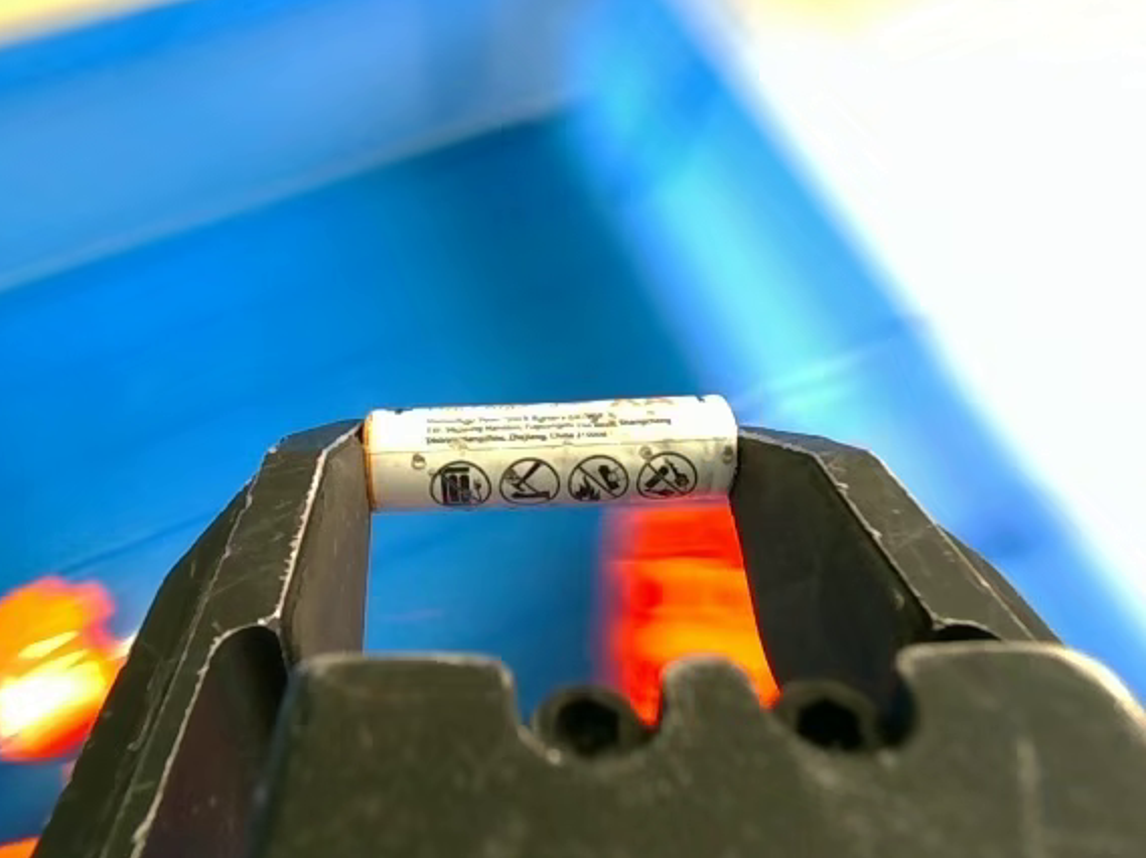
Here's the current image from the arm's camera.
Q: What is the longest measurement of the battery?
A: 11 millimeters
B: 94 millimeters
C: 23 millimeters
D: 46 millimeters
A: D
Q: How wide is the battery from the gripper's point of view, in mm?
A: 13 millimeters
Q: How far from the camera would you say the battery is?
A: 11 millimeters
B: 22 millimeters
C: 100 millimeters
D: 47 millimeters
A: C
